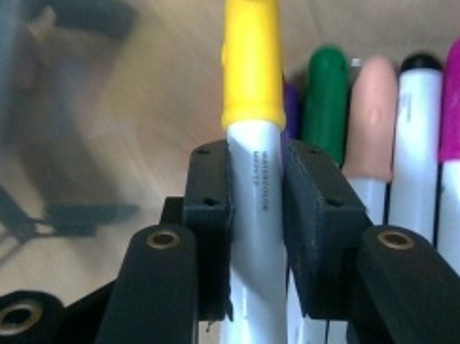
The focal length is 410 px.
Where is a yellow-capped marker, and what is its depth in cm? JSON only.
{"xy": [252, 46], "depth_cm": 12.2}
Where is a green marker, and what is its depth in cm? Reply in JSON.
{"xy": [328, 68], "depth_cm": 16.0}
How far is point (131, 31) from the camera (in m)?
0.223
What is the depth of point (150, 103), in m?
0.211
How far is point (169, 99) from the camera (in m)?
0.207
